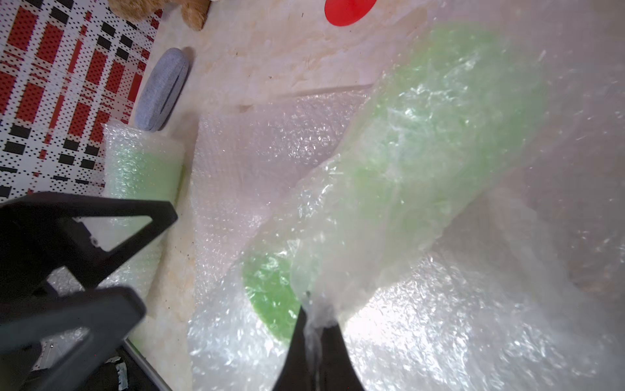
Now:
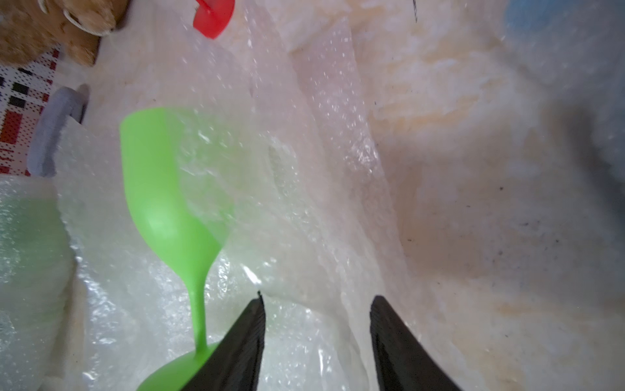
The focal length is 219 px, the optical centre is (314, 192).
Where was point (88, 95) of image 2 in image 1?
[193, 59]
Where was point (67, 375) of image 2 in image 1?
[159, 317]
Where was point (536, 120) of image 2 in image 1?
out of view
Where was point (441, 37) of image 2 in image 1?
out of view
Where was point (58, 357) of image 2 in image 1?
[150, 299]
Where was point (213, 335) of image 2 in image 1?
hidden
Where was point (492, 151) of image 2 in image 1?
out of view
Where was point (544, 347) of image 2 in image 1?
out of view
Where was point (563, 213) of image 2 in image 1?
out of view
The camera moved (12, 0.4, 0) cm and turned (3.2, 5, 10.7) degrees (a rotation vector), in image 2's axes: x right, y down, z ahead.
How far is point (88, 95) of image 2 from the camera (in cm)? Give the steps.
Same point in image 1: (193, 59)
Lens distortion: small, but non-square pixels can throw off triangulation
Estimated depth ≈ 42.4 cm
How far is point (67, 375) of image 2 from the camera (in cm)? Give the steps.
Same point in image 1: (159, 317)
Lens distortion: small, but non-square pixels can throw off triangulation
Estimated depth ≈ 31.3 cm
